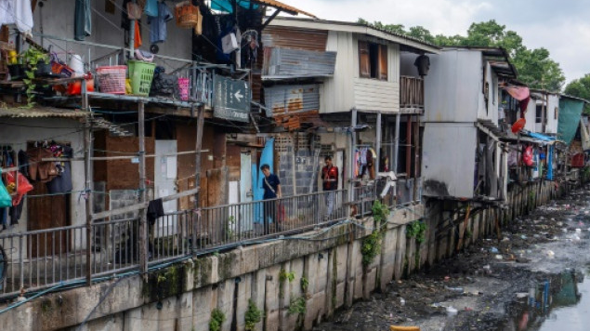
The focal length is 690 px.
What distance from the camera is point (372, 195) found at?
21683mm

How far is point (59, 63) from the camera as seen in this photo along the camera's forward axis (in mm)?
11861

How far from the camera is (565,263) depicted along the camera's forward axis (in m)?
28.8

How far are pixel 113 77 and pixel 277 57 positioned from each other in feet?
30.8

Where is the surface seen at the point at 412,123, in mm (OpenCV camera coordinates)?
(4372, -1596, 26413)

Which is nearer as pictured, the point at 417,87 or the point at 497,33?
the point at 417,87

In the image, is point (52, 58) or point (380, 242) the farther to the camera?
point (380, 242)

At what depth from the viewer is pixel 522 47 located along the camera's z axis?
228 ft

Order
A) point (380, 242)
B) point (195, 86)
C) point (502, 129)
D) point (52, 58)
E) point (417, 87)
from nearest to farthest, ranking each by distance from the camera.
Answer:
1. point (52, 58)
2. point (195, 86)
3. point (380, 242)
4. point (417, 87)
5. point (502, 129)

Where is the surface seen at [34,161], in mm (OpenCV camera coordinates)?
(-4652, -69, 12109)

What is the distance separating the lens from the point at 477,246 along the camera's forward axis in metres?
31.2

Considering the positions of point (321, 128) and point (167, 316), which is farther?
point (321, 128)

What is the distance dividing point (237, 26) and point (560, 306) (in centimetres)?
1345

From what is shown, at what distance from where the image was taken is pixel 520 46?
69.3 m

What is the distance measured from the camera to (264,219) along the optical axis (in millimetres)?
16089

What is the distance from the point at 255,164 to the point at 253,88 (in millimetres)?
2416

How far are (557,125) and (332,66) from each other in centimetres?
3662

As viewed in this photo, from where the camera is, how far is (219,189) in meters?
18.4

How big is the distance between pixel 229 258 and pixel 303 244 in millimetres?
3331

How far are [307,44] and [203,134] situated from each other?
5.97 m

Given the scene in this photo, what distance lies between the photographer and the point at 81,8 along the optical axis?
13.2m

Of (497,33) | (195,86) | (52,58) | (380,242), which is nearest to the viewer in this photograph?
(52,58)

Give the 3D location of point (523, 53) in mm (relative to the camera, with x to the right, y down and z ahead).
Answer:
(22226, -10962, 69255)
